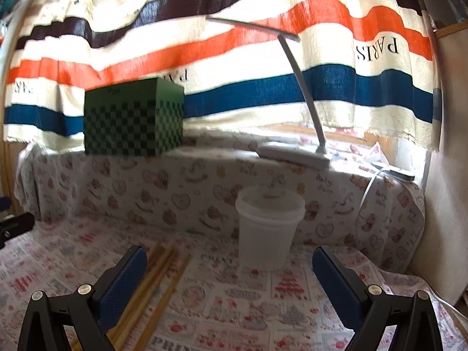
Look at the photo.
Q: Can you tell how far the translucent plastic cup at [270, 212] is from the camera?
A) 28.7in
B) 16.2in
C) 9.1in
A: C) 9.1in
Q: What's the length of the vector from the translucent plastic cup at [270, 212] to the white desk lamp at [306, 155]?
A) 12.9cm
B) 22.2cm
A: A) 12.9cm
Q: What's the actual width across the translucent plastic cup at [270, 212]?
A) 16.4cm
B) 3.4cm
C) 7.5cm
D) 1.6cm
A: C) 7.5cm
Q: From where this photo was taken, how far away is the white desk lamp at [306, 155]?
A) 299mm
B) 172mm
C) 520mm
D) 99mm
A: A) 299mm
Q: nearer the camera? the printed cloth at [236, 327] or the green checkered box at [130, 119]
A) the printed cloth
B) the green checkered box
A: A) the printed cloth
